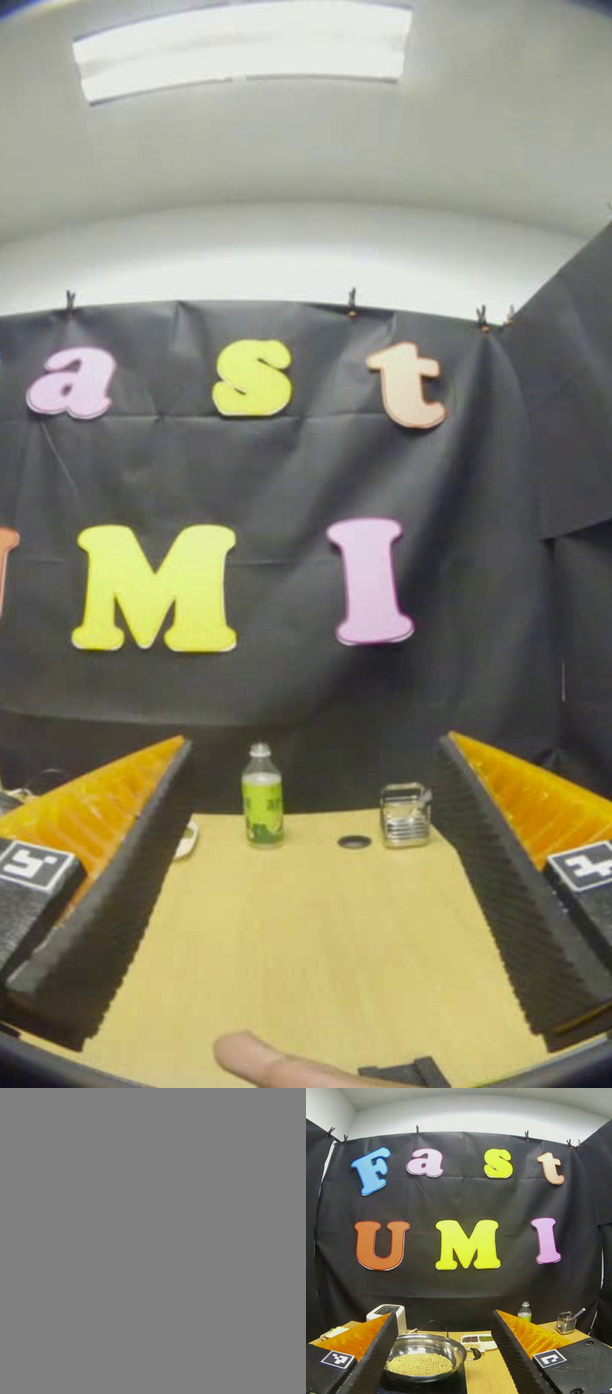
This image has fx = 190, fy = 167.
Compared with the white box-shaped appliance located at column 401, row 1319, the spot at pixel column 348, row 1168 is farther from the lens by 29.8 cm.
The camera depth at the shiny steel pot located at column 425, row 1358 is 46.1 cm.
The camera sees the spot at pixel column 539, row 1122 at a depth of 131.3 cm.
